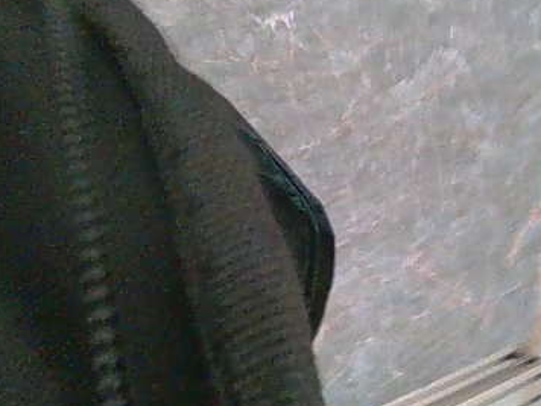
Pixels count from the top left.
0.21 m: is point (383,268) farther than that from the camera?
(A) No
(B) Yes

B

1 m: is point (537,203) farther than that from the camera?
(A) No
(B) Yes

A

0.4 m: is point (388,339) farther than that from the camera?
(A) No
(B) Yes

B

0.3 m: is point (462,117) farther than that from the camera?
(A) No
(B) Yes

B

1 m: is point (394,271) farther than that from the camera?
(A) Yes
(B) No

B

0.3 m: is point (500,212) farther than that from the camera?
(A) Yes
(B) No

A

